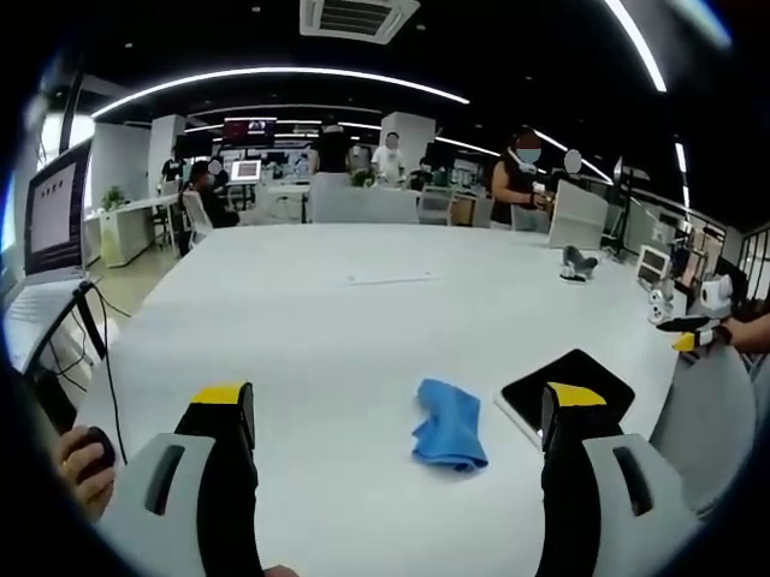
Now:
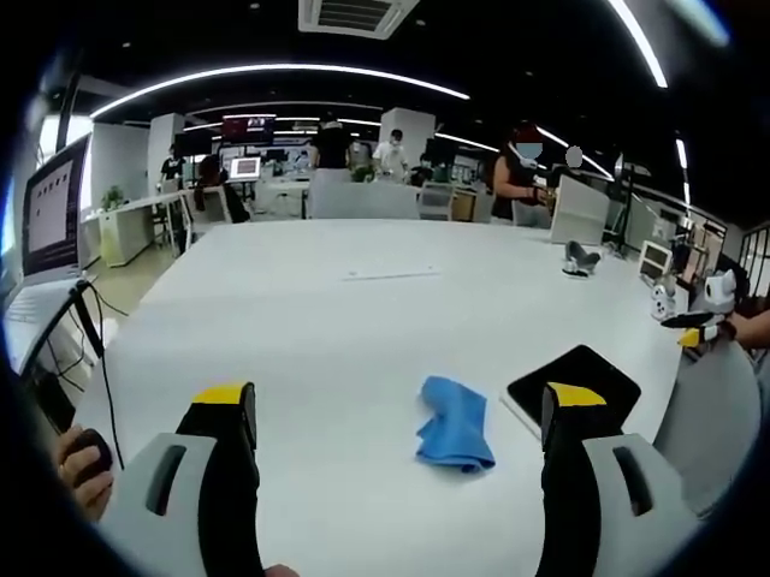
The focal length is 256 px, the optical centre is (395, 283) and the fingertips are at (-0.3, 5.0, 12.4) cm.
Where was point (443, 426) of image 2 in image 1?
[437, 427]
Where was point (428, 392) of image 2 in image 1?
[424, 394]
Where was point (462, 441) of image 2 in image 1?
[456, 441]
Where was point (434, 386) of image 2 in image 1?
[429, 389]
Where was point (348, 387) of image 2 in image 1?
[346, 389]
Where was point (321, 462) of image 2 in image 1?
[320, 461]
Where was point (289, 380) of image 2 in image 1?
[288, 381]
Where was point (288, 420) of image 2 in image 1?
[286, 420]
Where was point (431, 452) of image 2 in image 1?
[426, 451]
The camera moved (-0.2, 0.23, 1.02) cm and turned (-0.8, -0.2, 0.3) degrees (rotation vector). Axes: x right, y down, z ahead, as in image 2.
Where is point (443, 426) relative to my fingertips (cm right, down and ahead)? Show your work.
In image 1: (437, 427)
Lens distortion: too large to triangulate
Depth by eye ≈ 22.3 cm
Right of the camera ≈ 4.7 cm
Down from the camera ≈ 14.2 cm
Offset = (right, down, depth) - fingertips = (4.7, 14.2, 22.3) - (-0.3, 5.0, 12.4) = (5.0, 9.2, 9.9) cm
Between the fingers? no
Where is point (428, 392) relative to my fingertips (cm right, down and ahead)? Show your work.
In image 1: (424, 394)
Lens distortion: small
Without the rotation = (424, 394) rotated by (0.8, 0.2, -0.3) degrees = (425, 390)
Disparity in x = 425 - 428 = -3 px, too small to triangulate
Depth by eye ≈ 26.7 cm
Right of the camera ≈ 3.7 cm
Down from the camera ≈ 12.2 cm
Offset = (right, down, depth) - fingertips = (3.7, 12.2, 26.7) - (-0.3, 5.0, 12.4) = (4.0, 7.2, 14.3) cm
Between the fingers? no
